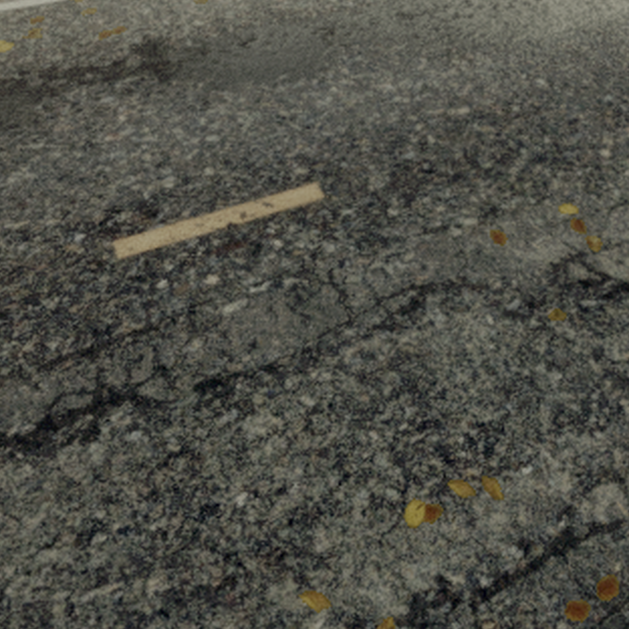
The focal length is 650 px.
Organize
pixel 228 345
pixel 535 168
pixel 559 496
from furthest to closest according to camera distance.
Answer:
pixel 535 168 → pixel 228 345 → pixel 559 496

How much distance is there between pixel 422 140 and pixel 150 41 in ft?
9.16

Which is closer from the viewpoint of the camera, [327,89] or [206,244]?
[206,244]

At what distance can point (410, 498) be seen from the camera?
141 inches

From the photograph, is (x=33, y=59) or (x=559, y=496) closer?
(x=559, y=496)

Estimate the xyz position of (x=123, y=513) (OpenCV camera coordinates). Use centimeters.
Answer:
(-99, 107, 368)

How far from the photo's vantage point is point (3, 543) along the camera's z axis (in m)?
3.64

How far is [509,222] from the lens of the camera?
4.69 meters

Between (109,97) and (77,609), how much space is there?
408cm

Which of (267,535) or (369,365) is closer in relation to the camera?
(267,535)

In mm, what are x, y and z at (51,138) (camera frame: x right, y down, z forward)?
(-1984, -1371, 5512)

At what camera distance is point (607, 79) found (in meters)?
5.64

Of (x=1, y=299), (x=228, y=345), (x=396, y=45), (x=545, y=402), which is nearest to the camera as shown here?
(x=545, y=402)

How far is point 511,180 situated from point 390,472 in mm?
2601

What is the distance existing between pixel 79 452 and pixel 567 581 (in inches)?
110

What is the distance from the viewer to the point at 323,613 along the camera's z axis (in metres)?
3.30

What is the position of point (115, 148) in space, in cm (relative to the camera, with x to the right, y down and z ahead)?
(-148, -129, 540)

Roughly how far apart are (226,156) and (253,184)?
39cm

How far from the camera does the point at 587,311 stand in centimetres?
420

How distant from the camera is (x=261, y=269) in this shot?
15.0 ft

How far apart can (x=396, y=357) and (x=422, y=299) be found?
50 centimetres

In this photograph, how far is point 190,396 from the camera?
4.05 m

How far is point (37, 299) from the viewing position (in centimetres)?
454
